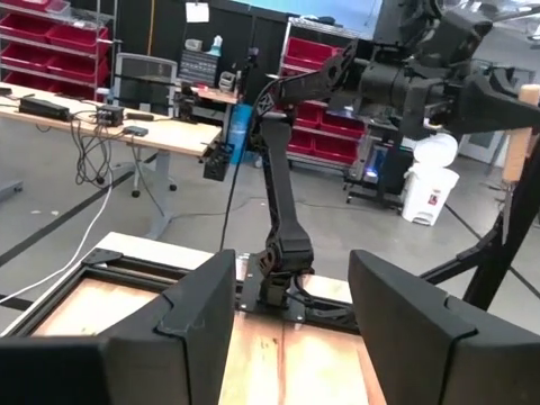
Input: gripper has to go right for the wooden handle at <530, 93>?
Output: yep
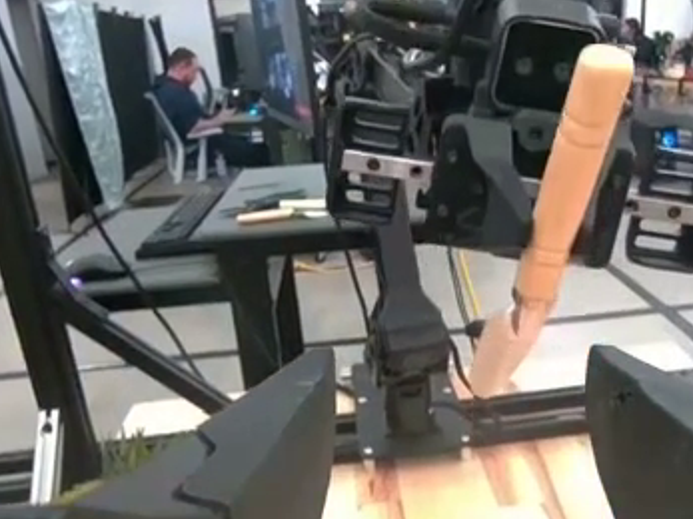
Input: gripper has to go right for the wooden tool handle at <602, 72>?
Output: yep
